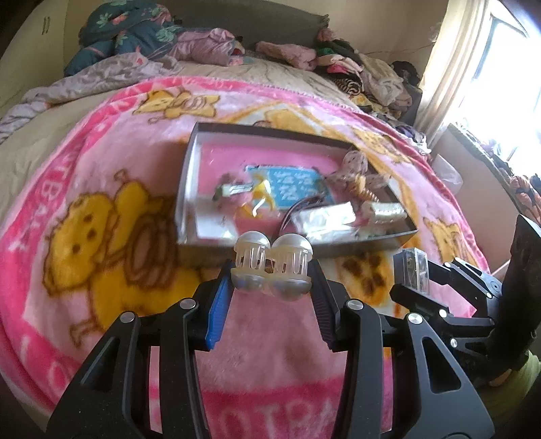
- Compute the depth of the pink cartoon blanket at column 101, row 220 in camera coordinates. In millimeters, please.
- 178mm
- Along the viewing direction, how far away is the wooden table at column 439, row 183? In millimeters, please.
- no wooden table visible
